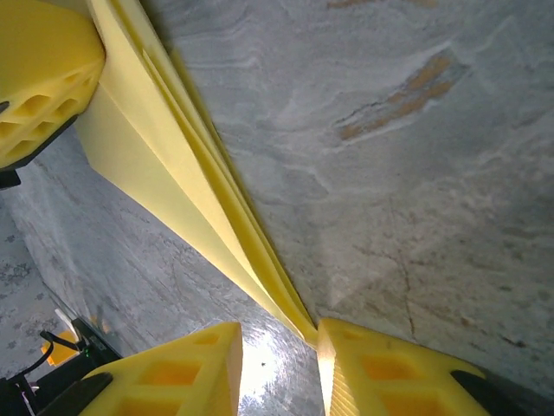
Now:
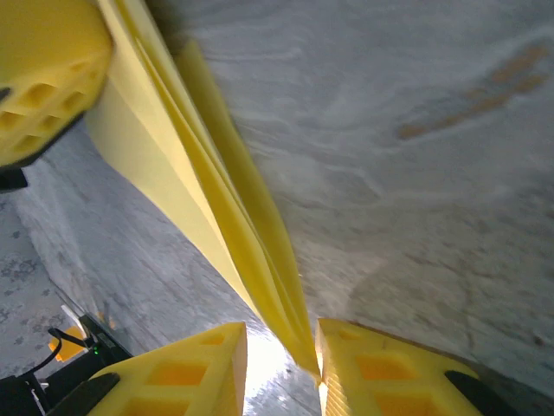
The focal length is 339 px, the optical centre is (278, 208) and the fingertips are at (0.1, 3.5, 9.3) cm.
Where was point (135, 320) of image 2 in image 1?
[125, 321]
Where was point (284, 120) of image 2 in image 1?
[246, 123]
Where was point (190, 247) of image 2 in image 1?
[171, 246]
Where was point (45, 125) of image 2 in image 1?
[39, 130]
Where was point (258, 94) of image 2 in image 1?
[224, 99]
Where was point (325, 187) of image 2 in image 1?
[284, 185]
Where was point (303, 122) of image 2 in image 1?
[262, 125]
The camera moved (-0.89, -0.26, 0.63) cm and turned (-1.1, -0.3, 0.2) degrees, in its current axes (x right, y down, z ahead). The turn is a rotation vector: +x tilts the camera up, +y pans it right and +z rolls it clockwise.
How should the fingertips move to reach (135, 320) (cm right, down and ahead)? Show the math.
Same point in image 1: (125, 321)
Lens distortion: small
With the camera's turn undone = (125, 321) rotated by (1.1, 0.3, -0.2) degrees = (128, 314)
Shift in x = 128 − 135 = -7 px, too small to triangulate
Depth ≈ 26.1 cm
Right of the camera = (x − centre x) × depth / focal length = (135 − 278) × 26.1 / 339 = -11.0 cm
Down from the camera = (y − centre y) × depth / focal length = (320 − 208) × 26.1 / 339 = 8.6 cm
From the fingertips = (right, down, depth) − fingertips = (-11.0, 8.6, 26.1) − (0.1, 3.5, 9.3) = (-11.1, 5.1, 16.8) cm
Between the fingers? no
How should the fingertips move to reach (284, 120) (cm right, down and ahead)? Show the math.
Same point in image 1: (246, 123)
Lens distortion: small
With the camera's turn undone = (246, 123) rotated by (1.1, 0.3, -0.2) degrees = (247, 116)
Shift in x = 247 − 284 = -37 px
Pixels from centre = 247 − 278 = -31 px
Depth = (focal length × move right − pixels from centre × move ahead) / shift = (339 × (-0.89) − (-31) × 0.63) / (-37) = (-301.71 − (-19.53)) / (-37) = -282.18 / (-37) = 7.6 cm
Right of the camera = (x − centre x) × depth / focal length = (284 − 278) × 7.6 / 339 = 0.1 cm
Down from the camera = (y − centre y) × depth / focal length = (120 − 208) × 7.6 / 339 = -2.0 cm
From the fingertips = (right, down, depth) − fingertips = (0.1, -2.0, 7.6) − (0.1, 3.5, 9.3) = (0.0, -5.5, -1.7) cm
Between the fingers? no
